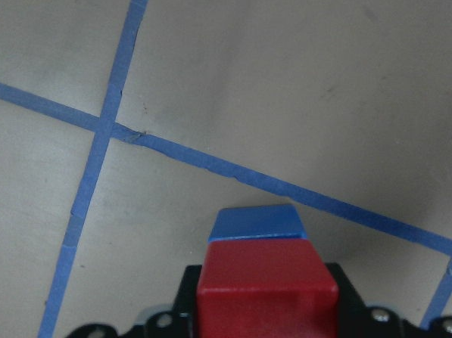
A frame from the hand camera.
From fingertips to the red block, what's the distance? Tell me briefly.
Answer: The separation between the fingertips and the red block measures 37 millimeters.
